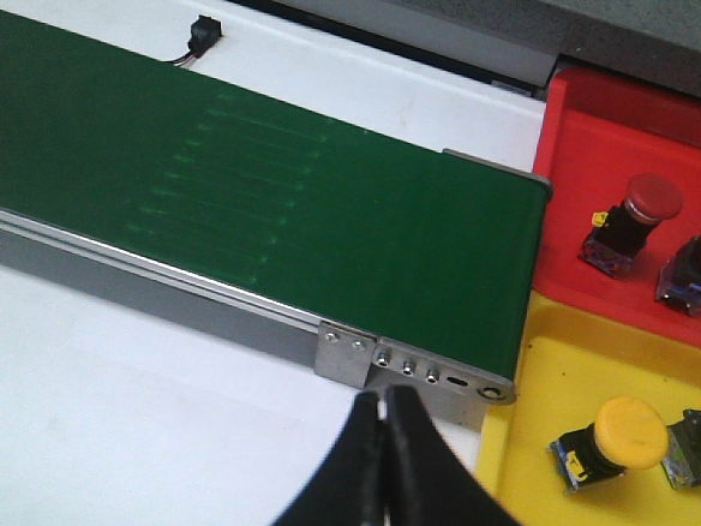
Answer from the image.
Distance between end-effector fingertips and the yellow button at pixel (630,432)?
The yellow button at pixel (630,432) is 0.224 m away.
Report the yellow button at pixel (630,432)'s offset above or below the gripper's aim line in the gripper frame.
In the tool frame, the vertical correction needed to align with the yellow button at pixel (630,432) is 0.108 m down.
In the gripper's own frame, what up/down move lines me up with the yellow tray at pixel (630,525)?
In the gripper frame, the vertical correction needed to align with the yellow tray at pixel (630,525) is 0.189 m down.
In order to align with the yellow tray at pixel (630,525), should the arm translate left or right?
Right, as far as I can tell.
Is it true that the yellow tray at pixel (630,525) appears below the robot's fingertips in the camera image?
Yes.
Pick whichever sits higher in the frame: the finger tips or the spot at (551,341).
The spot at (551,341) is higher in the frame.
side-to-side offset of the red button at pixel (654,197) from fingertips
Approximately 0.174 m right.
